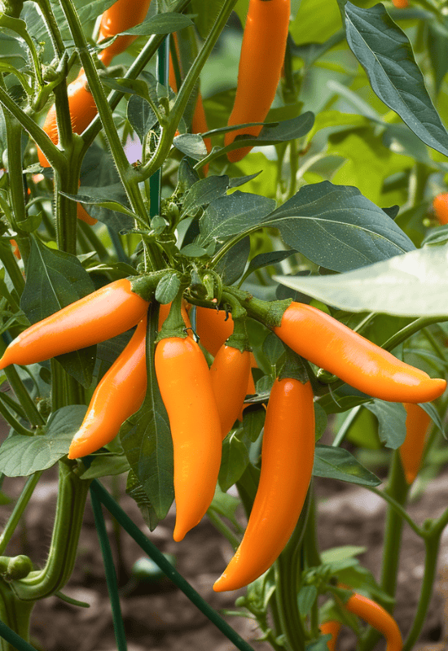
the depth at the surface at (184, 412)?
approx. 457 millimetres

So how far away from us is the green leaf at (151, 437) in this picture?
approx. 507 millimetres

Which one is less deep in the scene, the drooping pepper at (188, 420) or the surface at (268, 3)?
the drooping pepper at (188, 420)

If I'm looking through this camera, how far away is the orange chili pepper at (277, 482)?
approx. 486 millimetres

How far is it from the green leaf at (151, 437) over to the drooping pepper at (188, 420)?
approx. 57 millimetres

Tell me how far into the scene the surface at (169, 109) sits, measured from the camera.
approx. 549 millimetres

